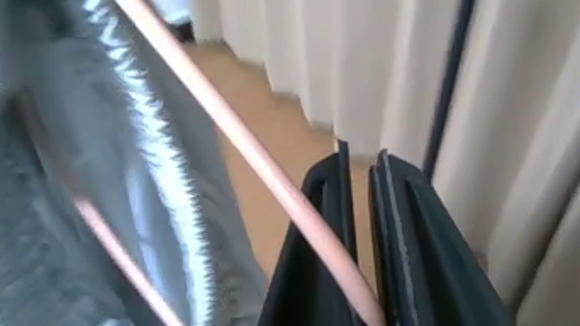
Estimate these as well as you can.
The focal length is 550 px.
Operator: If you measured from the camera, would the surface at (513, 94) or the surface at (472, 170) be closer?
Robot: surface at (513, 94)
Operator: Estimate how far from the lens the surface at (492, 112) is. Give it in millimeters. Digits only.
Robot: 895
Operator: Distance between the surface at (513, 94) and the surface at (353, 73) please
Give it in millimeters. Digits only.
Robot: 410
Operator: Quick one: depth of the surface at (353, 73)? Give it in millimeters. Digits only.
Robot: 1193
